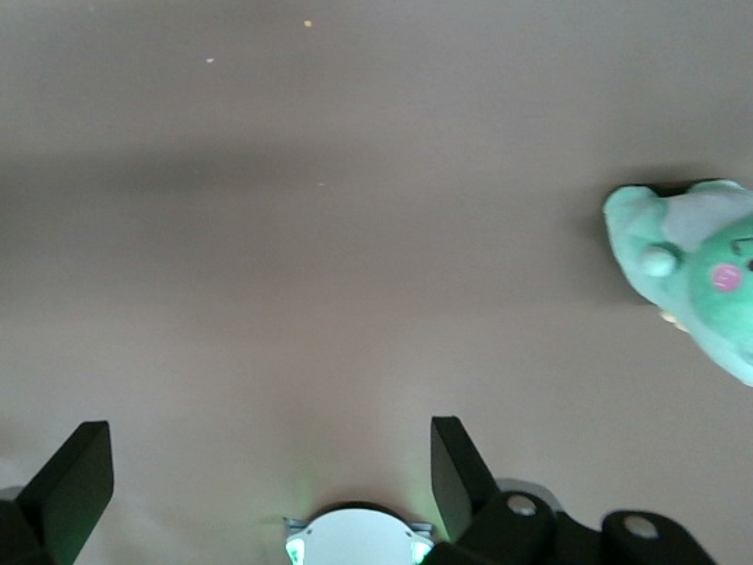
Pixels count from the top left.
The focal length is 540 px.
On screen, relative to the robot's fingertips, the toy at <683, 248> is higher.
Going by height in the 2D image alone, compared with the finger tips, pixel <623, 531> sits lower.
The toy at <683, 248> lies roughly 341 millimeters from the fingertips.
